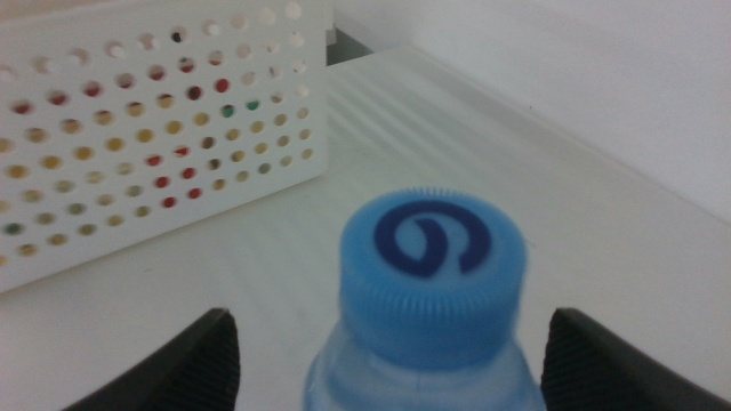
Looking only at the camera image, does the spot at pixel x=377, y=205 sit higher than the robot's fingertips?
Yes.
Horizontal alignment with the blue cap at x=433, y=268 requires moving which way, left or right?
My answer: right.
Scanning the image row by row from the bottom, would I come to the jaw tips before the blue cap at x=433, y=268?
Yes.
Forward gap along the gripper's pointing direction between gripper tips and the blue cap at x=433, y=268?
Roughly 173 millimeters.
